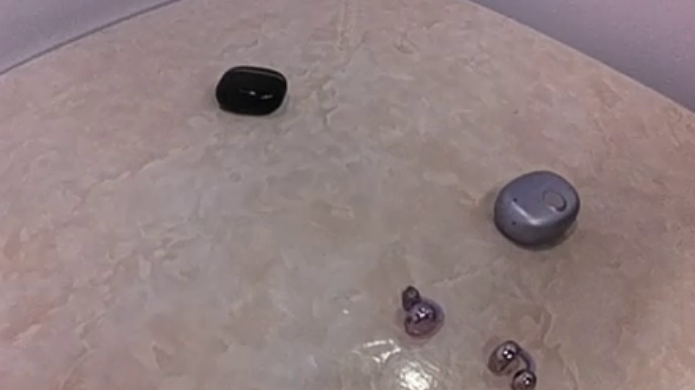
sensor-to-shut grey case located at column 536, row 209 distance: 35.2 cm
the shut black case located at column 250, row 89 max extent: 5.6 cm
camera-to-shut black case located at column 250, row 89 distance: 40.6 cm
